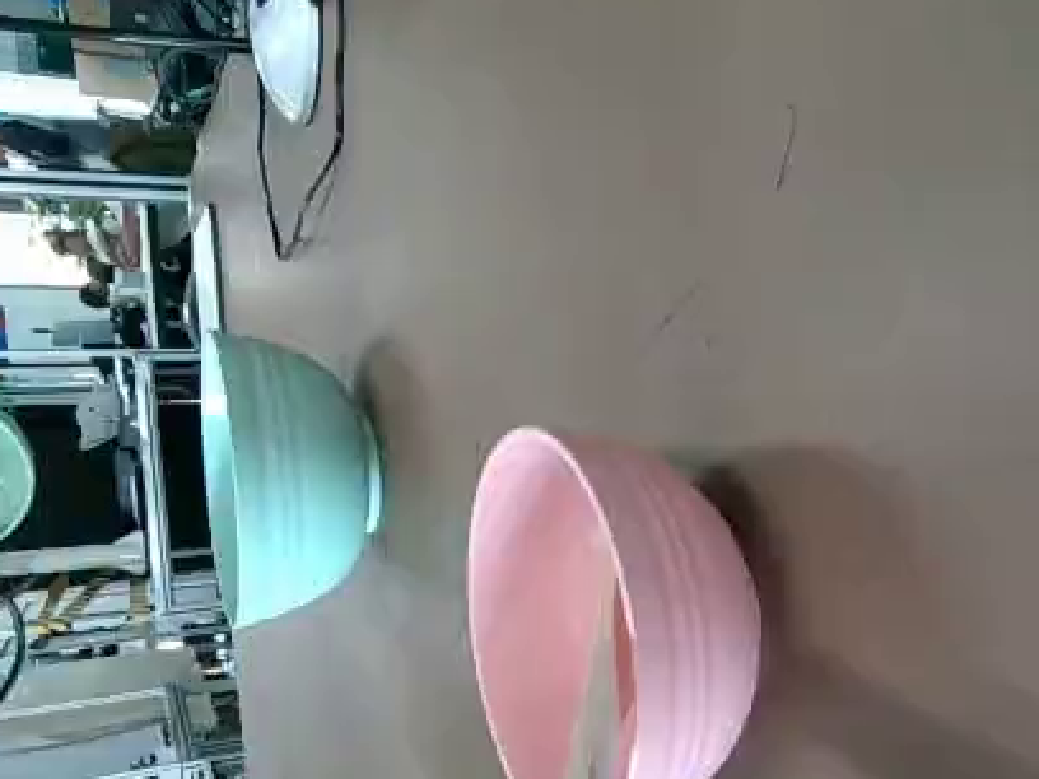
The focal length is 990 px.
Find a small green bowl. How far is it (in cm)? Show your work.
Position in the image: (291, 451)
Edges: (280, 351), (306, 601)
Apparent size = sqrt((306 - 280)^2 + (601 - 351)^2) = 251 px
Real size: about 16.1 cm
Depth = focal length * real size / apparent size = 990 * 16.1 / 251 = 63.5 cm
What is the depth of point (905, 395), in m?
0.222
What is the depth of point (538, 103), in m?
0.385
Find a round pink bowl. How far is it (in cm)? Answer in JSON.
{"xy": [523, 624], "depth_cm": 32.8}
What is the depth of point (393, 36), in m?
0.556
